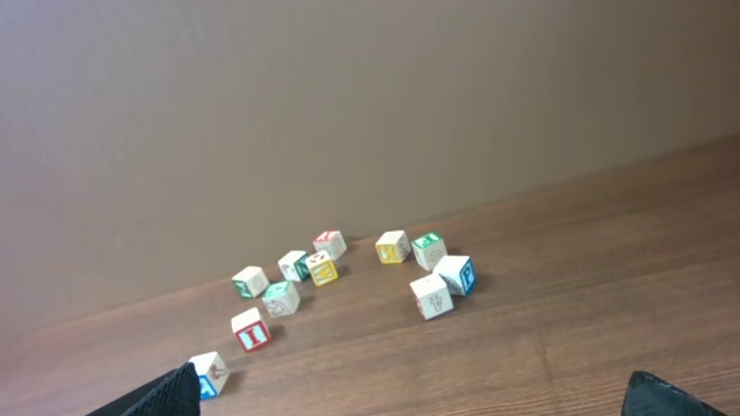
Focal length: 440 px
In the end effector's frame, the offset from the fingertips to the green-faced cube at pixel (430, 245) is 2 cm right, 15 cm down and 38 cm forward.
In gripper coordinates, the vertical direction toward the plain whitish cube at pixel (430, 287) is down.
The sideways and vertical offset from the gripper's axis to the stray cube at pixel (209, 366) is 19 cm left and 22 cm down.
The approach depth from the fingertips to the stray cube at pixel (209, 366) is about 25 cm.
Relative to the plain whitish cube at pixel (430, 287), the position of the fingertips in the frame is lower.
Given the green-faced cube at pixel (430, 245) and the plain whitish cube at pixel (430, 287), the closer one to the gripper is the plain whitish cube.
